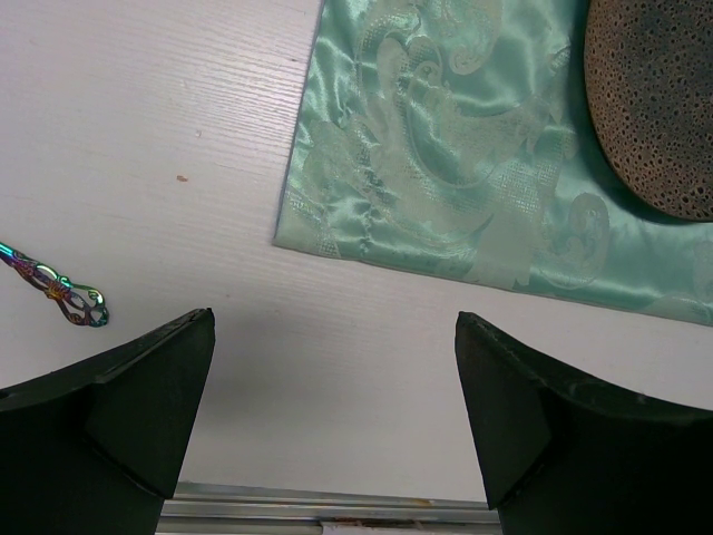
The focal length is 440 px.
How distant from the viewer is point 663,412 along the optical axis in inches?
2.50

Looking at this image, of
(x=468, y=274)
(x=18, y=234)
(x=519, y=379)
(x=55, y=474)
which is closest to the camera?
(x=55, y=474)

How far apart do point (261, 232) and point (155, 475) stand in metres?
0.195

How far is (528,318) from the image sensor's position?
338mm

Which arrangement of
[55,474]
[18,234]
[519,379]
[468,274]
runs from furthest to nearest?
[468,274], [18,234], [519,379], [55,474]

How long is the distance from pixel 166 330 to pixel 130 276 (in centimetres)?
17.8

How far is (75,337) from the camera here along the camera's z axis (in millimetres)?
276

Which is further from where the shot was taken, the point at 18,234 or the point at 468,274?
the point at 468,274

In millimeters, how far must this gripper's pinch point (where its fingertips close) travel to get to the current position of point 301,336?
160

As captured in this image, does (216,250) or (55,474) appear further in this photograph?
(216,250)

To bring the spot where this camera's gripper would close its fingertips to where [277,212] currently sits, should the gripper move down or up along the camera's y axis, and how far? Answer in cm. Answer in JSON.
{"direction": "up", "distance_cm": 5.6}

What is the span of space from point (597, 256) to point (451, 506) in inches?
9.13

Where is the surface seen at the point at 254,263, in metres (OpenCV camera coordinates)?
(-0.062, -0.005, 0.290)

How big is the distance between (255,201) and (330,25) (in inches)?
4.69

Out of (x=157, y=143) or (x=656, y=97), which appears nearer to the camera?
(x=157, y=143)

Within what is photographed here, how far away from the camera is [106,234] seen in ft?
0.882

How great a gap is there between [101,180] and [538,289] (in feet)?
1.014

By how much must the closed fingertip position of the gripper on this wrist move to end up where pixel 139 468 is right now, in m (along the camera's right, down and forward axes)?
(-0.042, 0.028, -0.050)

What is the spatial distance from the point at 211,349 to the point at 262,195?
0.153 metres

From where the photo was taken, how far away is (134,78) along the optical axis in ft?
0.840

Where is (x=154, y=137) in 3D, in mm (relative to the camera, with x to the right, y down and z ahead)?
(-118, -82, 264)

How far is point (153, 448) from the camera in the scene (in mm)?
106

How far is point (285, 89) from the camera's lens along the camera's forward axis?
10.79 inches

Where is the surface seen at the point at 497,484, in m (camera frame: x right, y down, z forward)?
(0.037, 0.052, 0.107)

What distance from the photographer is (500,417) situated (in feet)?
0.342

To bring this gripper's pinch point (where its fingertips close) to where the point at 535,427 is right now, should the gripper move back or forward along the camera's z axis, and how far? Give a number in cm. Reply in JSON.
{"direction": "back", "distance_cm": 6.5}

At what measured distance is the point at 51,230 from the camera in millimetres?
262
